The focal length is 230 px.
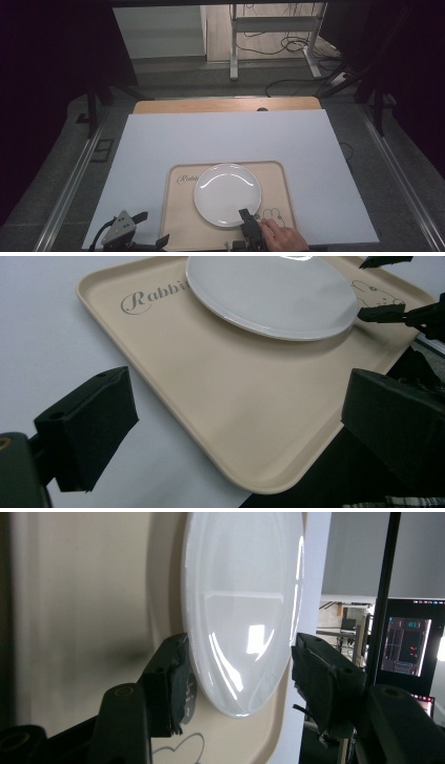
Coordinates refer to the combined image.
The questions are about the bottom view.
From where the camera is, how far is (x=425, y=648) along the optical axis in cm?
146.0

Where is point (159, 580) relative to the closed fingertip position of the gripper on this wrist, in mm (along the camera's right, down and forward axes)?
(-40, -35, 2)

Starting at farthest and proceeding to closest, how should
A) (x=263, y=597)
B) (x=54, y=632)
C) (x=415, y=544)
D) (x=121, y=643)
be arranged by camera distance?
(x=415, y=544) → (x=263, y=597) → (x=121, y=643) → (x=54, y=632)

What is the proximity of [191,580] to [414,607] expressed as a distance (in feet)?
5.96

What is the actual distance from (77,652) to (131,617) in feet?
0.09

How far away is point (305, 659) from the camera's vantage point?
90mm

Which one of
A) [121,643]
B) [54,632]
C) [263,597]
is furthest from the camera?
[263,597]

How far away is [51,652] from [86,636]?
1.3 centimetres

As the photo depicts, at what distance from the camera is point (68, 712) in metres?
0.08

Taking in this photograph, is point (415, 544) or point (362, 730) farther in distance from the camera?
point (415, 544)

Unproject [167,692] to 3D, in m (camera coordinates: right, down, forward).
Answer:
(-0.017, 0.017, 0.069)

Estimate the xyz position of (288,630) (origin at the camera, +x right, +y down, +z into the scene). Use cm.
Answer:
(7.2, -0.8, 24.9)

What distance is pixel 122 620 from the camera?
3.95 inches

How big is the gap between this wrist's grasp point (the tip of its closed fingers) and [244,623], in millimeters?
73

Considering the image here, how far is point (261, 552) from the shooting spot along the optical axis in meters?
0.19

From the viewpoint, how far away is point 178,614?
0.11 m

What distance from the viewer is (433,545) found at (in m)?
1.23

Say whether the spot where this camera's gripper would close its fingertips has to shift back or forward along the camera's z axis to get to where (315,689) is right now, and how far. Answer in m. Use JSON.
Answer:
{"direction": "back", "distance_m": 0.030}

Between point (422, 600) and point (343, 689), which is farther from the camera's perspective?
point (422, 600)

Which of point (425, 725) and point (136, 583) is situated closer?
point (425, 725)

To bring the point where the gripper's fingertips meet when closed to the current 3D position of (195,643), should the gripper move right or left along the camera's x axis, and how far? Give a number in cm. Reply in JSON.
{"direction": "left", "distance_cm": 2.2}

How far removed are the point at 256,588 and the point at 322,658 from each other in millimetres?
121

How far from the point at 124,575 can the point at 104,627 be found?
24mm

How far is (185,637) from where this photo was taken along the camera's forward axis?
0.10 meters

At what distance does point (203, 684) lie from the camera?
13.8 cm

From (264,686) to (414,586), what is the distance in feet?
5.21

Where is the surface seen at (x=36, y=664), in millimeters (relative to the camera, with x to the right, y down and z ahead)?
(-64, 9, 78)
